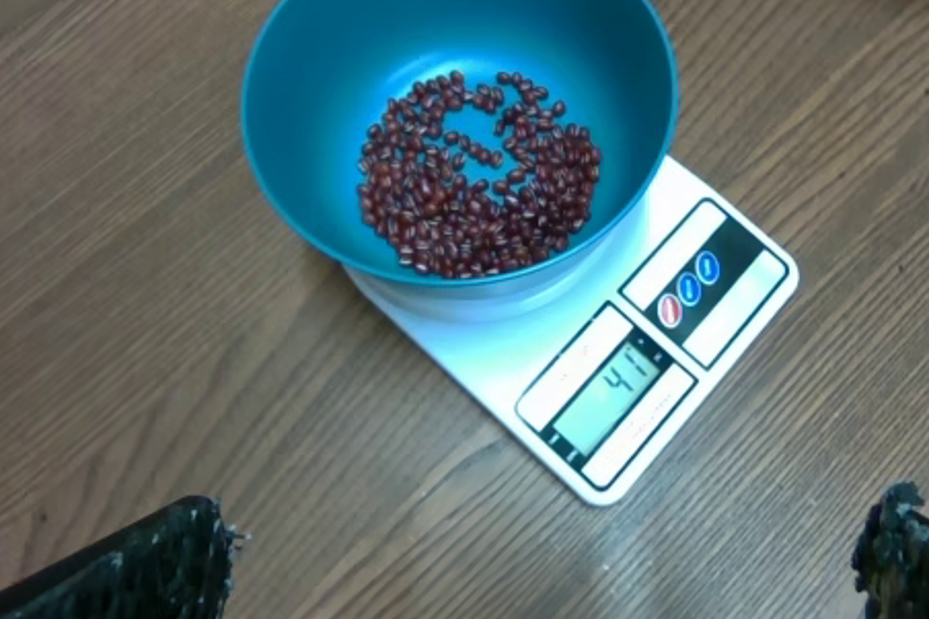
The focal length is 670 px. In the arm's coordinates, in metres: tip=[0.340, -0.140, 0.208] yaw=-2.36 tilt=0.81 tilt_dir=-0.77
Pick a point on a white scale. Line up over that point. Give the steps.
White scale: at (588, 348)
Where the gripper would land: (561, 545)
Offset right in the image ≈ 0.012 m
Offset up in the image ≈ 0.083 m
Image right, in the arm's axes = (cos(yaw), sin(yaw)) = (cos(-2.36), sin(-2.36)) = (-0.710, -0.704)
Image up, in the arm's axes = (-sin(yaw), cos(yaw)) = (0.704, -0.710)
Move = offset right * image right + offset up * image up = 0.012 * (-0.710, -0.704) + 0.083 * (0.704, -0.710) = (0.050, -0.067) m
Goal = tip + move = (0.340, -0.140) + (0.050, -0.067) = (0.390, -0.207) m
Distance to move = sqrt(0.050^2 + (-0.067)^2) = 0.084 m
Already lined up (within 0.02 m)? 0.084 >= 0.02, so no
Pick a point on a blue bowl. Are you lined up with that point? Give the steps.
Blue bowl: at (475, 1)
Where the gripper would land: (561, 545)
Offset right in the image ≈ -0.041 m
Offset up in the image ≈ 0.238 m
Image right, in the arm's axes = (cos(yaw), sin(yaw)) = (cos(-2.36), sin(-2.36)) = (-0.710, -0.704)
Image up, in the arm's axes = (-sin(yaw), cos(yaw)) = (0.704, -0.710)
Move = offset right * image right + offset up * image up = -0.041 * (-0.710, -0.704) + 0.238 * (0.704, -0.710) = (0.197, -0.140) m
Goal = tip + move = (0.340, -0.140) + (0.197, -0.140) = (0.537, -0.280) m
Distance to move = sqrt(0.197^2 + (-0.140)^2) = 0.242 m
Lined up (within 0.02 m)? 0.242 >= 0.02, so no
